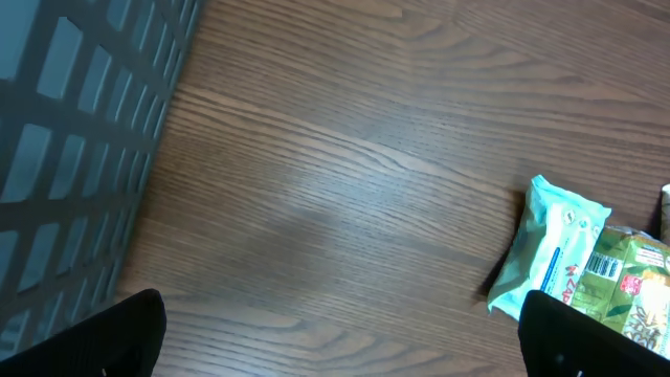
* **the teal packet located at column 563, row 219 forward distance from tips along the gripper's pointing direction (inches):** 6.7
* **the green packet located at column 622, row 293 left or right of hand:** right
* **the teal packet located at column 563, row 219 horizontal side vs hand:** right
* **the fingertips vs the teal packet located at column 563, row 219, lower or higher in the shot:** lower
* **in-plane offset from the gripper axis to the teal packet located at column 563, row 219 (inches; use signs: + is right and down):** [7.5, 2.9]
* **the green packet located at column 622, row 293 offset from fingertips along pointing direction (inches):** 6.0
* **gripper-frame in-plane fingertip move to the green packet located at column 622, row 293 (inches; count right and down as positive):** [9.8, 5.4]
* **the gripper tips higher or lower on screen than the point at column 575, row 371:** higher
